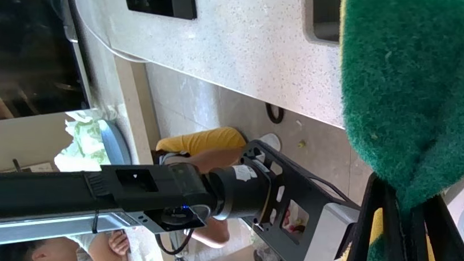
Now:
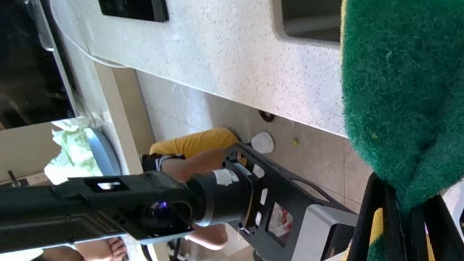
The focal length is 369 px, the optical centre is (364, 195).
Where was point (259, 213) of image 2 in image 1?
[274, 210]
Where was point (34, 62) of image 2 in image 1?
[51, 53]
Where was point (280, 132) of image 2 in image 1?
[288, 134]
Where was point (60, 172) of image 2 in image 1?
[70, 162]
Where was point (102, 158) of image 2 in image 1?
[113, 150]
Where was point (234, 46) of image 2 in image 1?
[261, 45]
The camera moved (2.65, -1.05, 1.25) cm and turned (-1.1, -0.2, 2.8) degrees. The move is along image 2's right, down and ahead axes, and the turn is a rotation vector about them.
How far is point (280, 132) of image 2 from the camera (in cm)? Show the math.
In image 1: (288, 134)
Lens distortion: small
Corrected for the turn = (288, 134) rotated by (1.1, 0.2, -2.8) degrees = (286, 131)
Shift in x = 286 - 280 = 6 px, too small to triangulate
Estimated depth: about 200.1 cm
